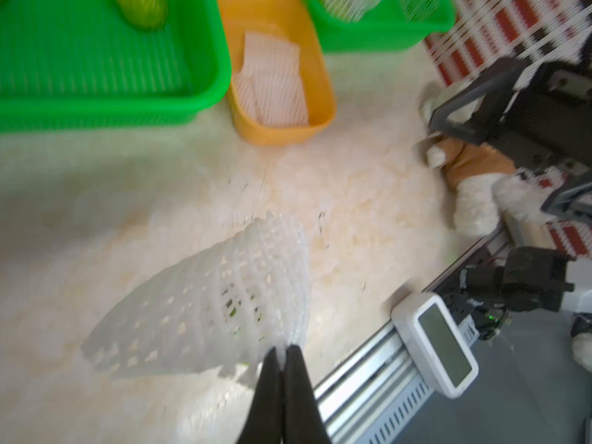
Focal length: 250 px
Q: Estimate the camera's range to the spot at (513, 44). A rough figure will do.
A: 57 cm.
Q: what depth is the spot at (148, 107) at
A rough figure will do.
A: 25 cm.
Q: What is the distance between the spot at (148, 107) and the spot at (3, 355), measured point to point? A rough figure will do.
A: 27 cm.
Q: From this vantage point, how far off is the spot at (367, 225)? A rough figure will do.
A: 46 cm.
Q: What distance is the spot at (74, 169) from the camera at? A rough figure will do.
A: 29 cm.
